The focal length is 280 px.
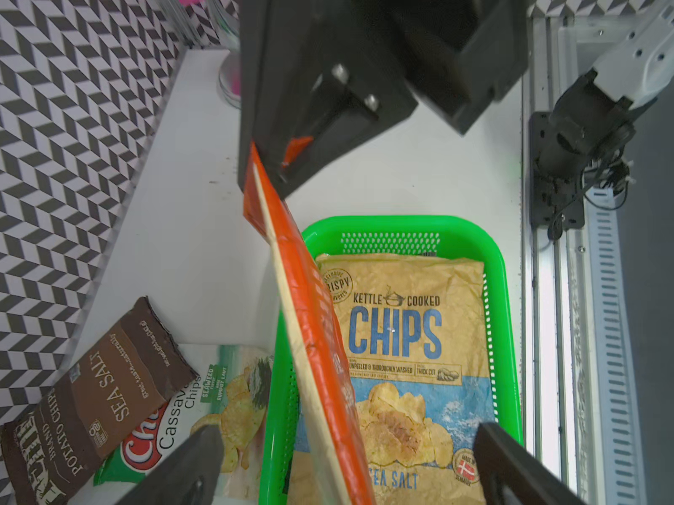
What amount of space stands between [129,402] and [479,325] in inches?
18.90

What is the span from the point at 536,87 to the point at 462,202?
24.9 cm

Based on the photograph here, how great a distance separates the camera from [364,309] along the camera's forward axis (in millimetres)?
351

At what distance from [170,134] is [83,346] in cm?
40.8

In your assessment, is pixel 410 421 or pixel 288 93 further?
pixel 410 421

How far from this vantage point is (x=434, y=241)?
38.1cm

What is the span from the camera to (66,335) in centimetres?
47.4

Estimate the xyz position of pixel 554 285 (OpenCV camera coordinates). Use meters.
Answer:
(0.315, 0.046, 0.412)

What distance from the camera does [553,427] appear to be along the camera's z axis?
35.4 cm

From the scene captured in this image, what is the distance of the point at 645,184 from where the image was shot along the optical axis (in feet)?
1.455

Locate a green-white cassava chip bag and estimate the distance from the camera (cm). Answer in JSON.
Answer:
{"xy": [220, 394], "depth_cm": 41.0}

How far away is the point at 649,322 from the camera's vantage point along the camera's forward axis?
1.248 feet

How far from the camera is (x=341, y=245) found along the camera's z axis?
0.404m

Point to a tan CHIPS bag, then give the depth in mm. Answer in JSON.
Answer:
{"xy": [409, 332], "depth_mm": 334}

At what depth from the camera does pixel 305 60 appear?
91 millimetres

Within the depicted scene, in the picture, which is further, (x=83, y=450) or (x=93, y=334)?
(x=93, y=334)

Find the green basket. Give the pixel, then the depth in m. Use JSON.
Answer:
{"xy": [500, 322], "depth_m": 0.317}

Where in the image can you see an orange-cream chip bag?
(312, 314)

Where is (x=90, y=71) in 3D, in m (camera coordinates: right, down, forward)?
(-0.410, -0.280, 0.488)

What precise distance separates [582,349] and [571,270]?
10.6 cm

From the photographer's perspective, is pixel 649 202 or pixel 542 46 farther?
pixel 542 46
